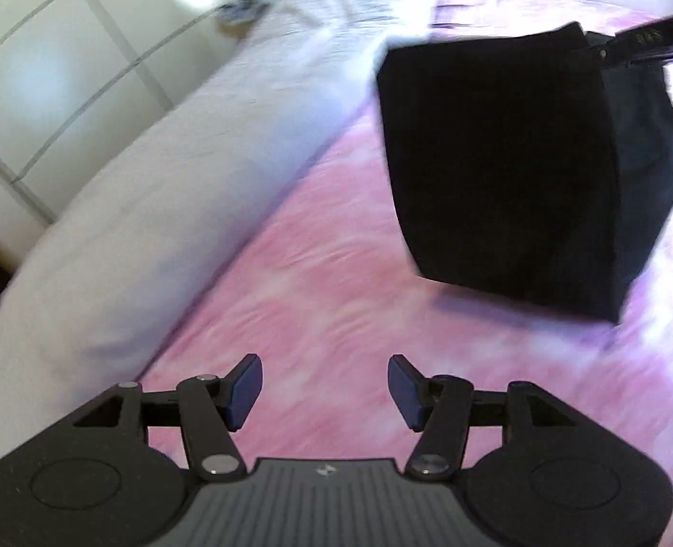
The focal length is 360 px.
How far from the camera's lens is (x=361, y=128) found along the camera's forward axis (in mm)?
633

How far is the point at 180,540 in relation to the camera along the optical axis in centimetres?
3.9

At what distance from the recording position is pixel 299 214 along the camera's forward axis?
1.782ft

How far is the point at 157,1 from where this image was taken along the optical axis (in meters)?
1.223

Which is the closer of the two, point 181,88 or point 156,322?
point 156,322

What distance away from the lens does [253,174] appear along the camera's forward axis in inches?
21.19

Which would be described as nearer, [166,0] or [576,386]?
[576,386]

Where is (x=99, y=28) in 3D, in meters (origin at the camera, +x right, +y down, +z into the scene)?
(-1.101, -1.162, 1.102)

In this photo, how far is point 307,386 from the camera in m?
0.376

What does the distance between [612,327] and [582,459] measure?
0.329m

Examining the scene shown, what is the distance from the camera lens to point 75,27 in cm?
101.4

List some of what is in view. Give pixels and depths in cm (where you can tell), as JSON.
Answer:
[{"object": "pink bedspread", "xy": [314, 295], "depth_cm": 44.3}, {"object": "folded black garment", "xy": [501, 160]}]

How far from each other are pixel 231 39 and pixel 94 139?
0.907m

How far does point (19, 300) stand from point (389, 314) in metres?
0.706

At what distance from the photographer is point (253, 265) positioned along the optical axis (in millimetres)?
513

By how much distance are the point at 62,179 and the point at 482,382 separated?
6.007 ft

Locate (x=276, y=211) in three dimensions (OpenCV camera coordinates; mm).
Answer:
(-97, -100, 569)

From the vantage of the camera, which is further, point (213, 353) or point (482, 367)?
point (213, 353)
